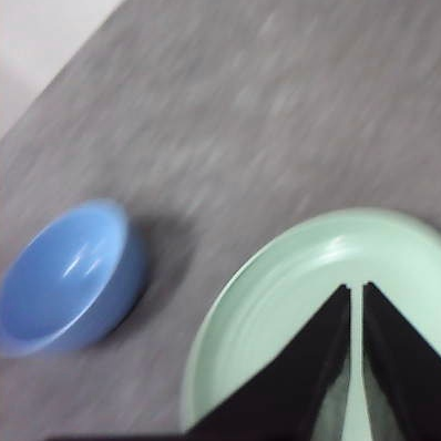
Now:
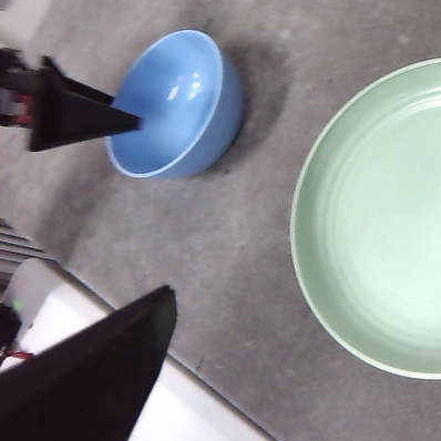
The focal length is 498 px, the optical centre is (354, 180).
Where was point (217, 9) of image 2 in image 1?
[129, 189]
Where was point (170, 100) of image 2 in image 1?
[65, 274]
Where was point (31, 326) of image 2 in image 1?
out of view
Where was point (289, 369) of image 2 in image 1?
out of view
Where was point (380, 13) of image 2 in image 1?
[283, 185]
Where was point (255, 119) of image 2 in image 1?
[156, 288]
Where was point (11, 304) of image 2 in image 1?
out of view
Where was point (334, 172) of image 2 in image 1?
[234, 331]
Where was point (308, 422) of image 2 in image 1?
out of view
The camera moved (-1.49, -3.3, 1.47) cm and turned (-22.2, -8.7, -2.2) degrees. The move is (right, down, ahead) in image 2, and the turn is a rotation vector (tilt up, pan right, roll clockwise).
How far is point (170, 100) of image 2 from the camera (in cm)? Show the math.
Same point in image 1: (65, 274)
Lens distortion: small
With the camera's turn undone = (65, 274) rotated by (22.2, 8.7, 2.2) degrees = (158, 69)
Shift in y = 69 - 100 = -31 px
Pixels from centre = 69 - 180 = -111 px
Depth = (focal length · move down - pixels from centre · move ahead) / shift = (498 · (-3.3) - (-111) · 1.47) / (-31) = (-1643.4 - (-163.17)) / (-31) = -1480.23 / (-31) = 47.7 cm
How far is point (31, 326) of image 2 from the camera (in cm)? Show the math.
Same point in image 1: out of view, so can't triangulate
Estimated depth ≈ 51.1 cm
